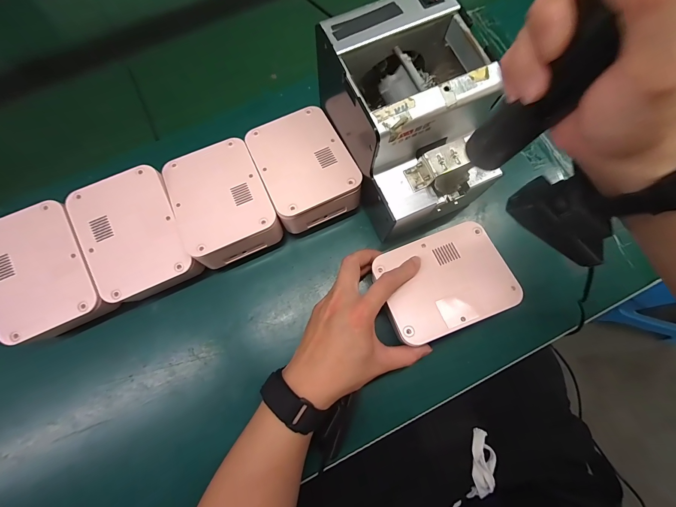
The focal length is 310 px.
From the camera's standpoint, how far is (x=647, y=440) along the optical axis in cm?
96.4

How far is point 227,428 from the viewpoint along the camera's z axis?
339 mm

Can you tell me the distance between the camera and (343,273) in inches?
12.33

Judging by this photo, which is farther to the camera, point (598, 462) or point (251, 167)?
point (598, 462)

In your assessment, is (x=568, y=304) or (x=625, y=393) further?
(x=625, y=393)

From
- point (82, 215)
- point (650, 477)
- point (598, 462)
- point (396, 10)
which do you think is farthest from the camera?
point (650, 477)

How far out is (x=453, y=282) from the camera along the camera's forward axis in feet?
1.035

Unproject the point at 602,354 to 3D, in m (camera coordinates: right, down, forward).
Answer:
(0.881, 0.336, 1.043)

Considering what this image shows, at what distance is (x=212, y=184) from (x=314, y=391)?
0.783 feet

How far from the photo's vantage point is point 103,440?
13.54 inches

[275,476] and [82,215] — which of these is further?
[82,215]

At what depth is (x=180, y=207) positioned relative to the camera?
335 mm

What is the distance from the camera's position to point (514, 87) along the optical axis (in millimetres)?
175

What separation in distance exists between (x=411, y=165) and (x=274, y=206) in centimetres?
14.7

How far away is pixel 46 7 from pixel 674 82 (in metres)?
0.861

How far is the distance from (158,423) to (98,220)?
0.754ft

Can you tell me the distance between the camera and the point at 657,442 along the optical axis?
0.950m

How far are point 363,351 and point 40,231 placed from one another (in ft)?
1.135

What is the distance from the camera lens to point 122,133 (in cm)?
60.0

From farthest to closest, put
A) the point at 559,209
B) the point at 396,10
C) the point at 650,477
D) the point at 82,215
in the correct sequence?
1. the point at 650,477
2. the point at 82,215
3. the point at 396,10
4. the point at 559,209

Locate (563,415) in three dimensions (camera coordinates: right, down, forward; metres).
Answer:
(0.306, 0.221, 0.425)

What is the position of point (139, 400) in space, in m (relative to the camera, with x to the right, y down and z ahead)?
(-0.215, 0.159, 0.338)

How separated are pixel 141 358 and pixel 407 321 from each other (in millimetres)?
290
